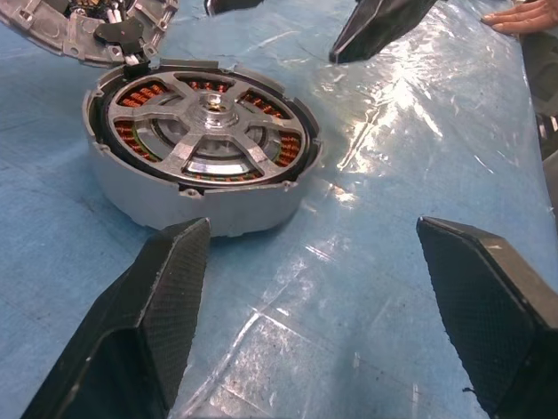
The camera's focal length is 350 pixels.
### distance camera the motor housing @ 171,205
11.6 centimetres.

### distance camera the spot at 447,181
21.5 centimetres.

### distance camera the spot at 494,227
19.6 centimetres.

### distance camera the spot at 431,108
28.0 centimetres.

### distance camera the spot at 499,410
6.5 centimetres.

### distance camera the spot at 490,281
6.8 centimetres.

